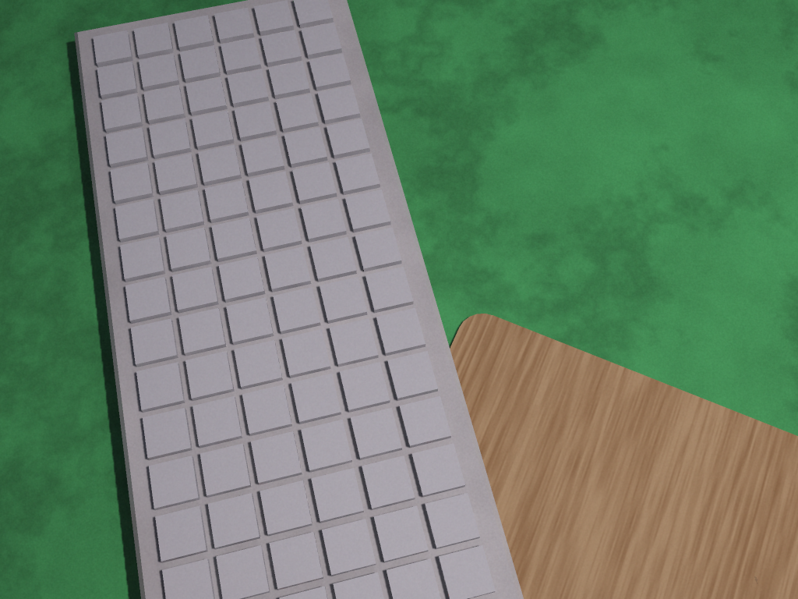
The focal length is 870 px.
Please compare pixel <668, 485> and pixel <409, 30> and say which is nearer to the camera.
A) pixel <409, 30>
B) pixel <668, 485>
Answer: B) pixel <668, 485>
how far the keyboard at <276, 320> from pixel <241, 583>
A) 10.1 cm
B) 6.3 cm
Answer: A) 10.1 cm
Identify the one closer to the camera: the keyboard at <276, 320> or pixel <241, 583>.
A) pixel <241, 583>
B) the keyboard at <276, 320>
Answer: A) pixel <241, 583>
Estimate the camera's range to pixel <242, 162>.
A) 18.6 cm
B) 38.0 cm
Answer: B) 38.0 cm
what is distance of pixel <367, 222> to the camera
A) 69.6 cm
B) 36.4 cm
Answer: B) 36.4 cm
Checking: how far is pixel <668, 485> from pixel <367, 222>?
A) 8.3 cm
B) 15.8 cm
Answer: B) 15.8 cm
